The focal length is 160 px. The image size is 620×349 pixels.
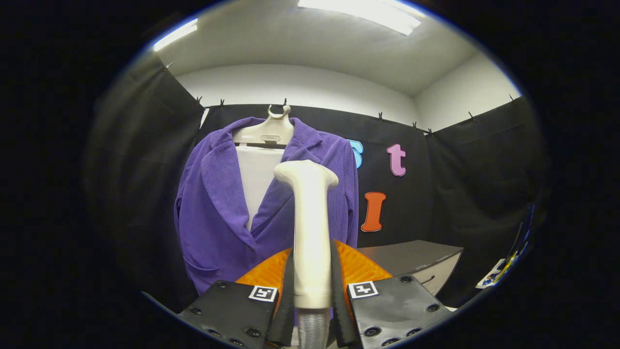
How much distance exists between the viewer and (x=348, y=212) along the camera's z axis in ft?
1.124

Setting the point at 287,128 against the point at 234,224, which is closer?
the point at 234,224

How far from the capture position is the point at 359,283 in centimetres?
6.3

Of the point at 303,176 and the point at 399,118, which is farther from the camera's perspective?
the point at 399,118

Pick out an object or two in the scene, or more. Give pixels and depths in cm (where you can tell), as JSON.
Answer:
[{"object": "grey counter", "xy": [416, 259], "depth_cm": 43.6}, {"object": "purple ribbed-corduroy jacket", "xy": [213, 213], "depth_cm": 28.1}, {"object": "cream plastic hanger", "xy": [269, 131]}]

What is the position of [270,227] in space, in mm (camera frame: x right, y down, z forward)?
(-88, 104, 291)

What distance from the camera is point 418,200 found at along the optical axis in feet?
3.544

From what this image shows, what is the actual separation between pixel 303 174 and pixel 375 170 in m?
1.041

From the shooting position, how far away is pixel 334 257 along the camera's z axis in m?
0.101

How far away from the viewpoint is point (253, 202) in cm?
31.4

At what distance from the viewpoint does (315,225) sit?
0.411 feet

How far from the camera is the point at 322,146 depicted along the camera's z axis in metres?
0.382

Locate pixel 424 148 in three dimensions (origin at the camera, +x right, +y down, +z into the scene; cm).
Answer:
(102.9, -34.7, 119.9)

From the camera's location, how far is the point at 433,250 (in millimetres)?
501

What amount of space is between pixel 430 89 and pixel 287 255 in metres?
2.929

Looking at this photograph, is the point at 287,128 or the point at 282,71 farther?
the point at 282,71

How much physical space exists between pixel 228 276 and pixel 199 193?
0.227m

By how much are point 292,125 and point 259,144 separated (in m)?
0.113
